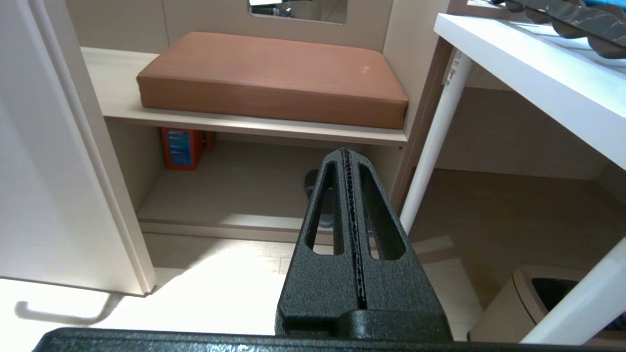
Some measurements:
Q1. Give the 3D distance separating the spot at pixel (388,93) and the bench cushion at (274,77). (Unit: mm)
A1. 298

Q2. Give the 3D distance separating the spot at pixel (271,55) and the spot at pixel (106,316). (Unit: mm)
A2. 853

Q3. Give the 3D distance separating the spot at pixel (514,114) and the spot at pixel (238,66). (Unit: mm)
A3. 1194

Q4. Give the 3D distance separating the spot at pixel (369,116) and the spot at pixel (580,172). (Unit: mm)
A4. 1416

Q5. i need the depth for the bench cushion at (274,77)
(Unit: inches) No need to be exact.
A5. 32

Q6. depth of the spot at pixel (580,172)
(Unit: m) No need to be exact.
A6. 1.56

